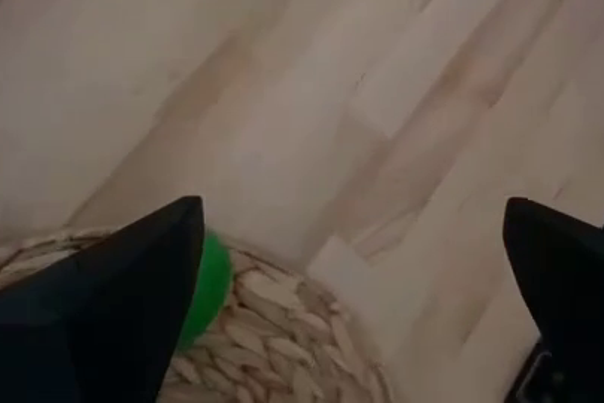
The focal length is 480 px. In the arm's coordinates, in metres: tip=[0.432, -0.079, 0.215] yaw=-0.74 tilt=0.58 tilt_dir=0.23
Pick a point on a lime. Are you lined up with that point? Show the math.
Lime: pixel (211, 287)
Where the gripper would land: (216, 208)
Error right in the picture ≈ -0.011 m
Error up in the picture ≈ -0.038 m
Picture right, in the arm's axes = (cos(yaw), sin(yaw)) = (cos(-0.74), sin(-0.74)) = (0.738, -0.674)
Picture up, in the arm's axes = (-sin(yaw), cos(yaw)) = (0.674, 0.738)
Move = error right × picture right + error up × picture up = -0.011 × (0.738, -0.674) + (-0.038) × (0.674, 0.738) = (-0.034, -0.021) m
Goal = tip + move = (0.432, -0.079) + (-0.034, -0.021) = (0.398, -0.100) m
Distance to move = √((-0.034)² + (-0.021)²) = 0.040 m
Lined up (within 0.02 m)? 0.040 ≥ 0.02, so no
